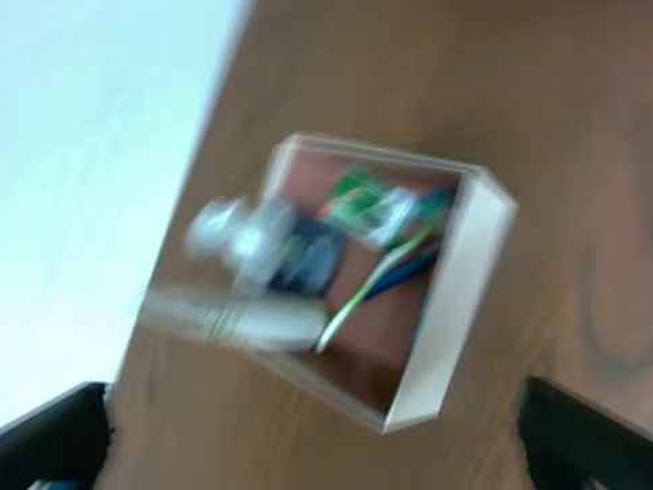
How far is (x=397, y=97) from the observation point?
1.519ft

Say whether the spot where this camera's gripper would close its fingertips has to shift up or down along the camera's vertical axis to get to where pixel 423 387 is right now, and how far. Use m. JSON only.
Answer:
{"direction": "down", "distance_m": 0.072}

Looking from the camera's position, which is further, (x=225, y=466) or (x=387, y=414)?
(x=225, y=466)

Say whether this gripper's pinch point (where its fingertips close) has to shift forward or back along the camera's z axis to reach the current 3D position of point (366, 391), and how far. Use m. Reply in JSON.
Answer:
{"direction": "forward", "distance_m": 0.286}

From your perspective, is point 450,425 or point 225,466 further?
point 225,466

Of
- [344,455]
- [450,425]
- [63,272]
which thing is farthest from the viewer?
[63,272]

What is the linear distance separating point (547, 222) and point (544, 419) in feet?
1.002

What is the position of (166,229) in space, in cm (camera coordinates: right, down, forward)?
(-24.4, -2.4, 66.0)

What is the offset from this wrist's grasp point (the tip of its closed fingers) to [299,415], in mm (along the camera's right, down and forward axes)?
(-23, 144, 365)

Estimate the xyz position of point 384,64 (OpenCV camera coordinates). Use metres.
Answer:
(0.062, -0.195, 0.482)

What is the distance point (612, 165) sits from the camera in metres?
0.339

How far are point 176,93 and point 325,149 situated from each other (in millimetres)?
334

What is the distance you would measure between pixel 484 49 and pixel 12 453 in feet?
1.488

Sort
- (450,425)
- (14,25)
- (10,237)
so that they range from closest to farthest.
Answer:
(450,425), (14,25), (10,237)

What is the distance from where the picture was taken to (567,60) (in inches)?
14.63

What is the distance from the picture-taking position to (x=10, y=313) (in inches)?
20.59

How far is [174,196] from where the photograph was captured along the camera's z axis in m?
0.654

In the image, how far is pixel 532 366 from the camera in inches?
13.53

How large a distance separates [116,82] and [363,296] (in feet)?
1.353

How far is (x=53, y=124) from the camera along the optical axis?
503 mm

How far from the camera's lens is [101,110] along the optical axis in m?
0.540

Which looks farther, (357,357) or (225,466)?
(225,466)

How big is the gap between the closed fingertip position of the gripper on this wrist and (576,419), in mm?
52

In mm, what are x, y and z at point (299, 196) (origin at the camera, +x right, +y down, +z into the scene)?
(-28, -49, 451)

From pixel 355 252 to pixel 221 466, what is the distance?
301mm

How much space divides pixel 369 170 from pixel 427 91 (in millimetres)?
106

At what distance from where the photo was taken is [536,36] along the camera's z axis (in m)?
0.390
